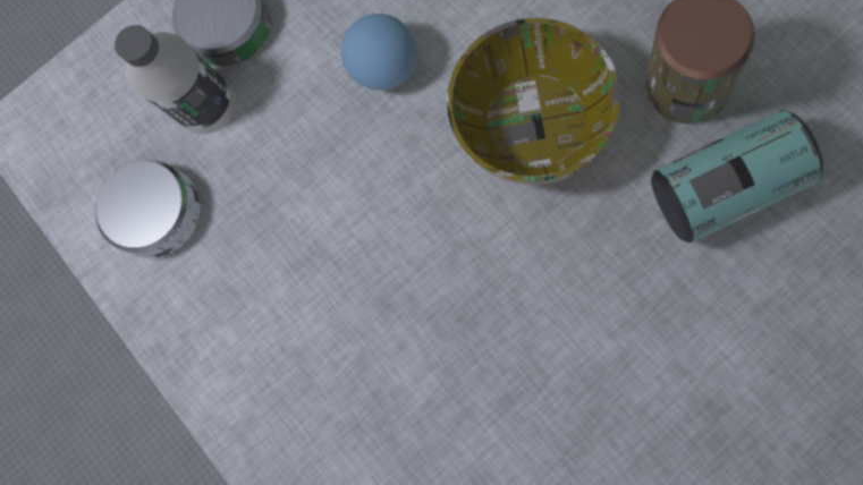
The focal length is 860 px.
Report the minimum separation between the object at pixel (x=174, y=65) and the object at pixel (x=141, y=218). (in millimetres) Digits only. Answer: 38
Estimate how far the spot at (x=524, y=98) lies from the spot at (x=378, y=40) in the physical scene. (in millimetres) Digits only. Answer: 138
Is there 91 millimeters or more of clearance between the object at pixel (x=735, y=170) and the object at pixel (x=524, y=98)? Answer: No
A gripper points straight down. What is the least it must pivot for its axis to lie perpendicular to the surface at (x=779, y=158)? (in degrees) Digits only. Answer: 13
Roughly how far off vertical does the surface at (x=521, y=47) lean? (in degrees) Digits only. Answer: 24
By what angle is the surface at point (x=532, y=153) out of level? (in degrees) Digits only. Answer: 0
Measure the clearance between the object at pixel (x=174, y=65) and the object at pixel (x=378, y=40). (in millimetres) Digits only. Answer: 112
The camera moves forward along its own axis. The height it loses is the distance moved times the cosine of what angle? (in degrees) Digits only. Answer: 15
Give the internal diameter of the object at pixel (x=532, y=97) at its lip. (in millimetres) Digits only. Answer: 133
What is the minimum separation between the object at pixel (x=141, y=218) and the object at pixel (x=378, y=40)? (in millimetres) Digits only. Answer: 172
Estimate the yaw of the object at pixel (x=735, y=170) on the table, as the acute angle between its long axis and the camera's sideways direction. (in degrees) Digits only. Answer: 24
